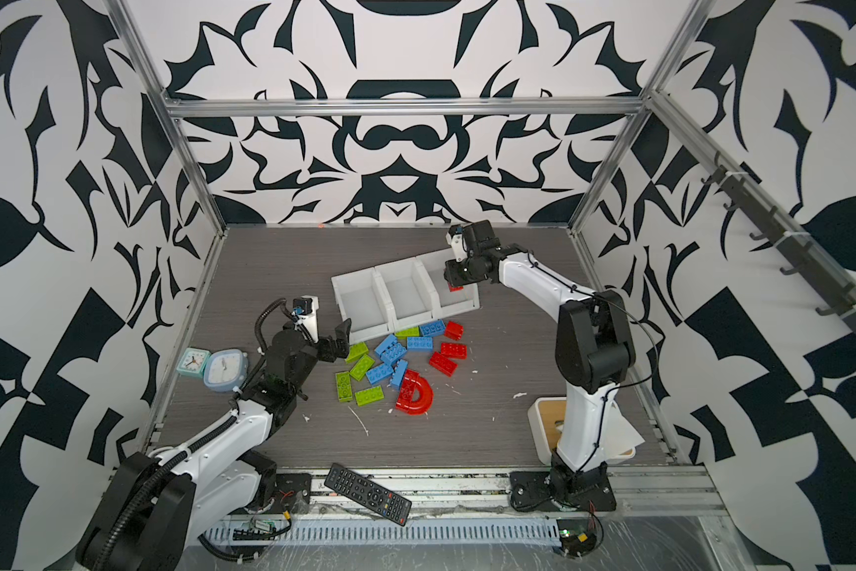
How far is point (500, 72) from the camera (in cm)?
90.8
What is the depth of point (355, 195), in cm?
120.0
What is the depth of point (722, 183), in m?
0.711
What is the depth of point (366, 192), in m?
1.180
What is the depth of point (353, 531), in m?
0.719
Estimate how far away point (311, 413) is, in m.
0.863
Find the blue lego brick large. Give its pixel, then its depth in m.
(390, 350), 0.931 m
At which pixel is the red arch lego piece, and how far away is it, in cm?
(415, 395), 88.0 cm
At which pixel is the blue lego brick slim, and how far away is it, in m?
(400, 366), 0.904 m
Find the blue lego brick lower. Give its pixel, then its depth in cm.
(376, 374), 89.8 cm
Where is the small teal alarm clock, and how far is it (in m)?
(194, 362), 0.916 m
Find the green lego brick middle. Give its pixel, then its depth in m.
(365, 362), 0.939 m
